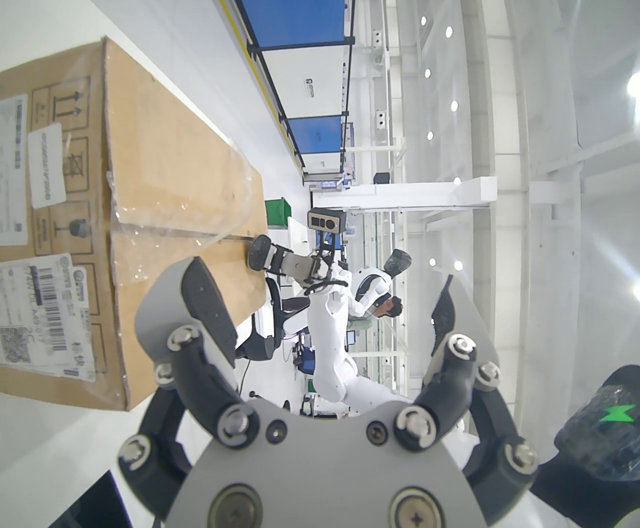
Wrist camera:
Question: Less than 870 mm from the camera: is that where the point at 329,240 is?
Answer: yes

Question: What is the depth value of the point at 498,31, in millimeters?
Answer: 4049 mm, roughly.

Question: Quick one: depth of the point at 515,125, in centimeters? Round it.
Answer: 432 cm.

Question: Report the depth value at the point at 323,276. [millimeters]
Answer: About 399 mm from the camera.

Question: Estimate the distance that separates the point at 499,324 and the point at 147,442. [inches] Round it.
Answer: approx 238 in

